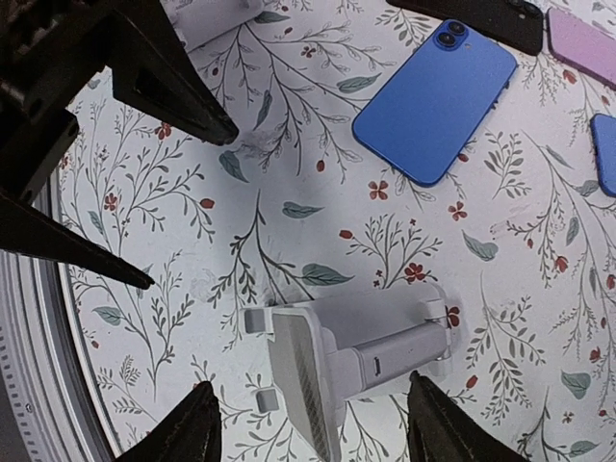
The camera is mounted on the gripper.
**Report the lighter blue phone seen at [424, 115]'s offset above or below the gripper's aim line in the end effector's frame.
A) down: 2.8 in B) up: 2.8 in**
B

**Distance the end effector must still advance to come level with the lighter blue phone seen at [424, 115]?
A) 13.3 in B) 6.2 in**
B

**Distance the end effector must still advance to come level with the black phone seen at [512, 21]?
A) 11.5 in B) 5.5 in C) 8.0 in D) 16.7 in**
C

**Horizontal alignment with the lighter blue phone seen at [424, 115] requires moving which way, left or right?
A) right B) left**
A

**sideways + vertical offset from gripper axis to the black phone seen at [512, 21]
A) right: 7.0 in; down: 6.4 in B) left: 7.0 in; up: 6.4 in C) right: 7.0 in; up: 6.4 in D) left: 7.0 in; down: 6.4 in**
C

